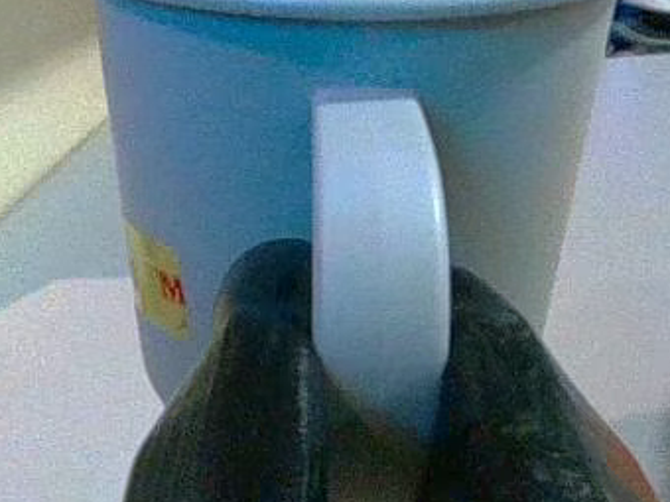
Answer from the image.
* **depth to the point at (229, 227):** 4 in
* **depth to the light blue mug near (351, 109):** 3 in
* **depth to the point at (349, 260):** 3 in
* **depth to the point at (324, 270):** 3 in
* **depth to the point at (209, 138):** 4 in
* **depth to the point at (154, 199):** 4 in
